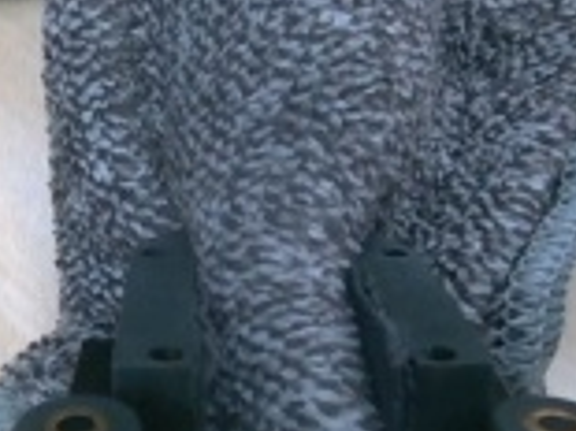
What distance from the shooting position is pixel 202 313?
82 mm

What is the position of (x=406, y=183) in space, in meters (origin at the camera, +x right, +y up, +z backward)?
(0.013, 0.004, -0.096)

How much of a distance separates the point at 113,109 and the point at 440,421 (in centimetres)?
5.2

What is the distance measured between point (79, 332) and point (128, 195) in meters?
0.017

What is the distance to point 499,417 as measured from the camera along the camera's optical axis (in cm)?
6.8

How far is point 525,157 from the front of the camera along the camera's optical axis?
0.105 meters

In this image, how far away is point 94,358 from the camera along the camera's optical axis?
0.262ft

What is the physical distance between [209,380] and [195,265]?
12 millimetres

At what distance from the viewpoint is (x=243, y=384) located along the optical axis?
7.7cm

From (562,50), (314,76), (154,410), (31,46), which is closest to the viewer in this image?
(154,410)

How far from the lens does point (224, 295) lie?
82mm

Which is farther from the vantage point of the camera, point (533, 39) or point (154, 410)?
point (533, 39)

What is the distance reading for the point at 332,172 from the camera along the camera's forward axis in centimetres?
8.5

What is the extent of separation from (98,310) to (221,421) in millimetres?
23

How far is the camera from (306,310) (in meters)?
0.080

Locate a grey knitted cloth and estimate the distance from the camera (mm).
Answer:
[340, 46], 89 mm

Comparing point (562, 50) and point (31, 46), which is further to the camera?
point (31, 46)

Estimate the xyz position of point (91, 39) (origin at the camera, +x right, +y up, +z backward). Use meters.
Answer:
(-0.024, 0.021, -0.097)
